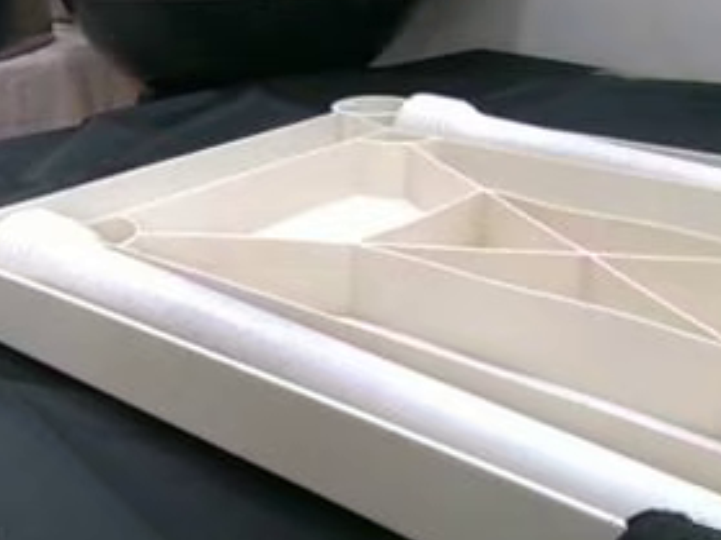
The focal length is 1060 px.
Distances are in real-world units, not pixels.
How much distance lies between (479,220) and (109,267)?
0.649ft

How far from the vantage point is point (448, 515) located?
29.5cm

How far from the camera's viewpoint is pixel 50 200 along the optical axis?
0.511 meters

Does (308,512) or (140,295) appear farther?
(140,295)

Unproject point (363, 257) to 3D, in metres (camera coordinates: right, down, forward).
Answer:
(0.000, -0.005, 0.447)

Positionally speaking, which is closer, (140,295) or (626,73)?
(140,295)

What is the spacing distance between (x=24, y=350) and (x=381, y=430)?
0.619 ft

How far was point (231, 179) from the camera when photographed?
1.822ft

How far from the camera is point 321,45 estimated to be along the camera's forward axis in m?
0.887

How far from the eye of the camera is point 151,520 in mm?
322

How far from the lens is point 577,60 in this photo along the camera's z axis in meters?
0.958

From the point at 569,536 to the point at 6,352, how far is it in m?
0.265

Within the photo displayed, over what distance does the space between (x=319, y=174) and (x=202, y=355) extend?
26.9 cm

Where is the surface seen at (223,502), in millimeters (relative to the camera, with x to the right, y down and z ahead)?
(-44, 75, 333)

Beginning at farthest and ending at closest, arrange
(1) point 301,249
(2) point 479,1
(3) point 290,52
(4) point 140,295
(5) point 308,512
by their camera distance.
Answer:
(2) point 479,1 → (3) point 290,52 → (1) point 301,249 → (4) point 140,295 → (5) point 308,512

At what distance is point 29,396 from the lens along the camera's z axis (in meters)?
0.398

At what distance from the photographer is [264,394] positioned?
333 mm

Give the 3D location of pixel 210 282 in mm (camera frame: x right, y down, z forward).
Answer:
(-59, 5, 413)

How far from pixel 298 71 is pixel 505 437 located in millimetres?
645

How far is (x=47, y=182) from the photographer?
642mm

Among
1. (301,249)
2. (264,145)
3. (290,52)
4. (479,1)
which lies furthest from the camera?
(479,1)

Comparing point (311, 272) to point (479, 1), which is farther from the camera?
point (479, 1)
